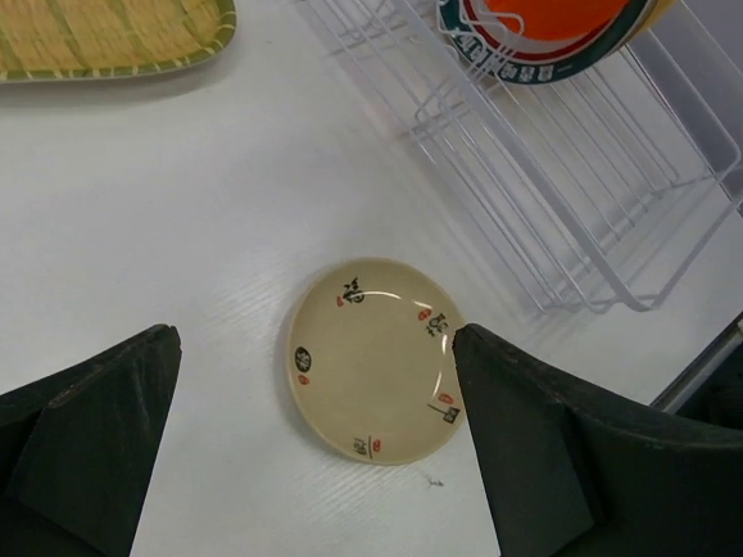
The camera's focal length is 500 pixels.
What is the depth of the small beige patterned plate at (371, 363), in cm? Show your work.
True size ≈ 14.9 cm
Edges: (375, 259), (375, 462)
Apparent size = 462 - 259 = 203 px
Distance from the camera = focal length × true size / apparent size = 500 × 14.9 / 203 = 36.7 cm
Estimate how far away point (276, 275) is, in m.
0.373
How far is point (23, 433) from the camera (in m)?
0.075
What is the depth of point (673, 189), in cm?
56.6
